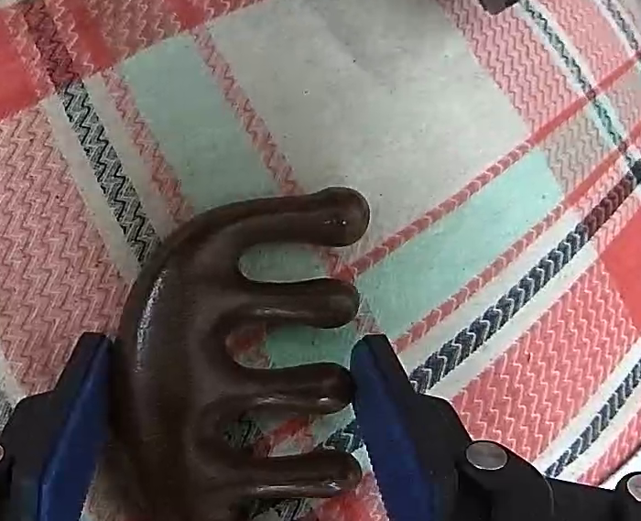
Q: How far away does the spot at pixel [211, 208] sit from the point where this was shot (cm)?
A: 13.6cm.
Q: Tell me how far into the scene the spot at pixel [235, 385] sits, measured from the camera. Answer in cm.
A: 11.5cm.
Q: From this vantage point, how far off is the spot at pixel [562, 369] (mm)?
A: 154mm.
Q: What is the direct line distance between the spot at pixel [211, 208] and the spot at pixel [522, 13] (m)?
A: 0.136m.
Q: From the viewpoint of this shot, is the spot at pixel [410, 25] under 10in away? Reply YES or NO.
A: YES.
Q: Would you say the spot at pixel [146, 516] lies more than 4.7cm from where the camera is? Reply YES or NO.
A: YES.
